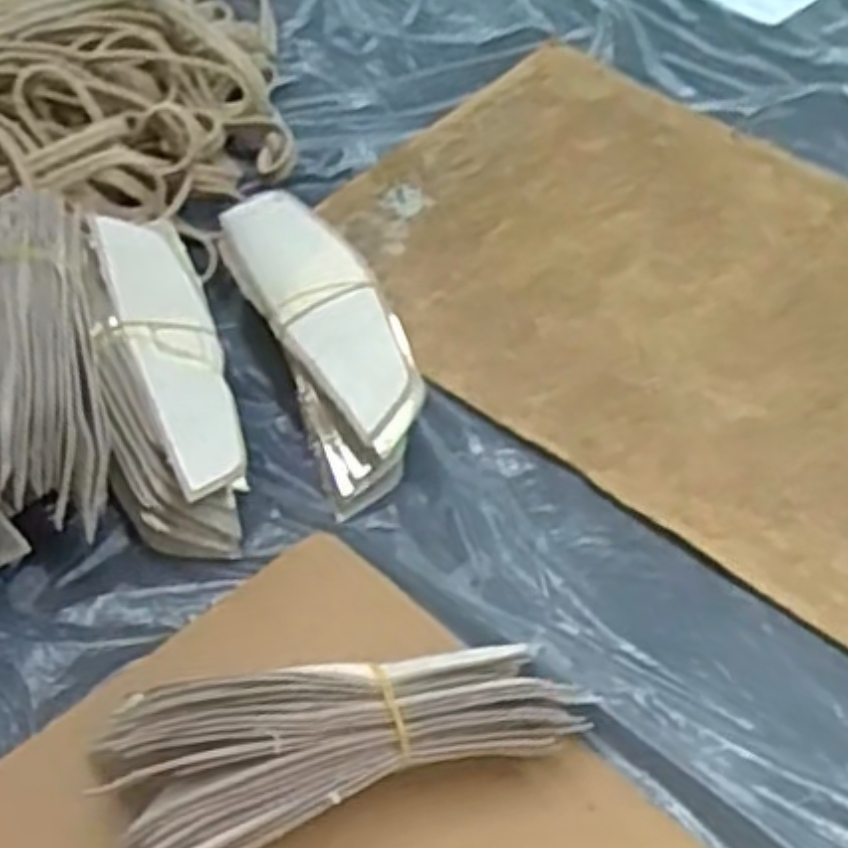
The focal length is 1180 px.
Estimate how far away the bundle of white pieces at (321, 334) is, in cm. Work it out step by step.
Opposite edges: (263, 191), (394, 488)
Actual span ~ 17.3 cm
Span in pixels = sqrt((394 - 263)**2 + (488 - 191)**2) = 325 px
Distance = focal length * actual span / span in pixels = 1180 * 17.3 / 325 = 62.8 cm
